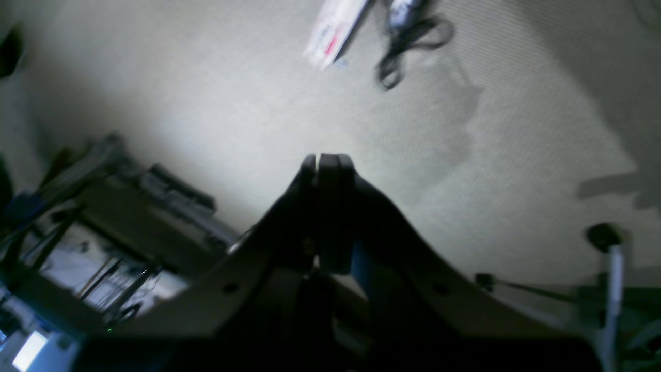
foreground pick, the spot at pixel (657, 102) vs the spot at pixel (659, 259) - The spot at pixel (657, 102).
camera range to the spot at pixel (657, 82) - 41.1 centimeters.
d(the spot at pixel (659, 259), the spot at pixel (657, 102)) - 37.1 centimeters.
